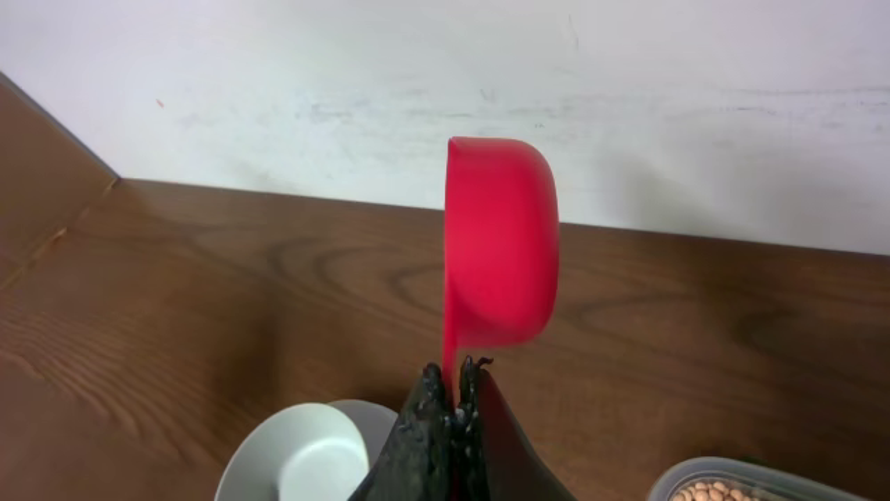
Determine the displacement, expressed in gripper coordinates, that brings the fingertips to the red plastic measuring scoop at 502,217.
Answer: right 1.3 cm, up 3.7 cm, forward 1.7 cm
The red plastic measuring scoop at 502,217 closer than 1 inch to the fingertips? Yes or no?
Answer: no
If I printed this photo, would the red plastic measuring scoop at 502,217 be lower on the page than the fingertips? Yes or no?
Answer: no
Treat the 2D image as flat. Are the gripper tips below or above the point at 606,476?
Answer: above
